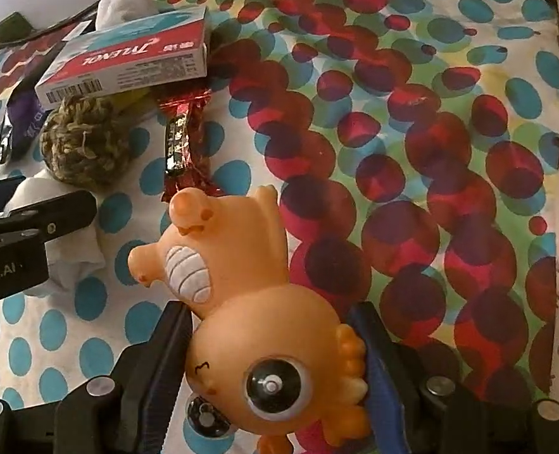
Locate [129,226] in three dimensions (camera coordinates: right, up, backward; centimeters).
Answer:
(-8.1, 0.0, -20.0)

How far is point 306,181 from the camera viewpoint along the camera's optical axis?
17.9 cm

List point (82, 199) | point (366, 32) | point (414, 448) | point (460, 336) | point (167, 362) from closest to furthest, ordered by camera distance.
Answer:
point (414, 448), point (167, 362), point (460, 336), point (82, 199), point (366, 32)

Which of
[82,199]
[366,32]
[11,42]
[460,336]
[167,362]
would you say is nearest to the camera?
[167,362]

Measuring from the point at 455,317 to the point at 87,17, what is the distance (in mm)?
380

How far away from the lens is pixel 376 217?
0.552ft

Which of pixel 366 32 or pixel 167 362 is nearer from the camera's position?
pixel 167 362

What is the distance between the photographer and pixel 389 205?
168 mm

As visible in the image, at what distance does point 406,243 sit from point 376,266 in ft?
0.055

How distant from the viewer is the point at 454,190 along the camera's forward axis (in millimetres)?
163

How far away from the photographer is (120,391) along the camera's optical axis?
7.3cm

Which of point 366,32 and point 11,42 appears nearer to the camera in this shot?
point 366,32

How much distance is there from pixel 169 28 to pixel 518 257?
22.2 centimetres

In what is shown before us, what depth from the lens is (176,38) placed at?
193 millimetres

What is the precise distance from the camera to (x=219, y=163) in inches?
7.81

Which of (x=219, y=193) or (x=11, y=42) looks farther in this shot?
(x=11, y=42)

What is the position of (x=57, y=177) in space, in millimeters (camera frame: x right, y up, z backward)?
(-118, 25, -181)

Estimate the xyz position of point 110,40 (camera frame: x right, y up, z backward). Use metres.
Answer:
(-0.105, 0.116, -0.207)

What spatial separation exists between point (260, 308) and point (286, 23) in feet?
0.636

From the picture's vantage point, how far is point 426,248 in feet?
0.519

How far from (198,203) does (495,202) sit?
131mm

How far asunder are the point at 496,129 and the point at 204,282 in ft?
0.511

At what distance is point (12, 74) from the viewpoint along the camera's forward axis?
0.306 m
